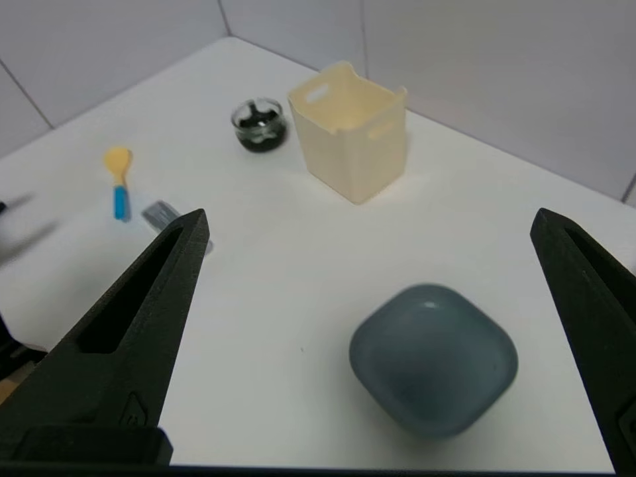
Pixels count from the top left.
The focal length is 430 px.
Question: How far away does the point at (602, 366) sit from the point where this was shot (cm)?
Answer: 9.0

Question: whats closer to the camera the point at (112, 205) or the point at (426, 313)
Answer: point at (426, 313)

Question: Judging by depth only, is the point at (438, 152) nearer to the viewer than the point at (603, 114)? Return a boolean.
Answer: false

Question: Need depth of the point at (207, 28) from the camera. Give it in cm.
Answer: 89.7

